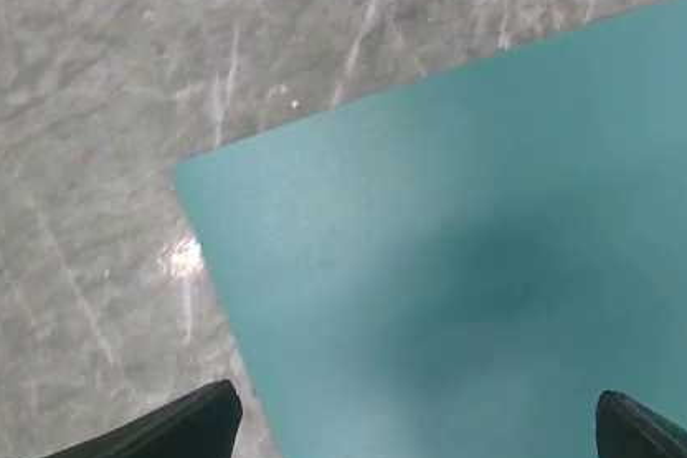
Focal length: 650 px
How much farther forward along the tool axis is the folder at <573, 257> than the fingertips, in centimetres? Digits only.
12.4
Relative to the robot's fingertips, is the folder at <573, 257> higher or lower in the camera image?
higher
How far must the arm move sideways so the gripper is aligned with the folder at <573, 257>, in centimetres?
right: 6.4
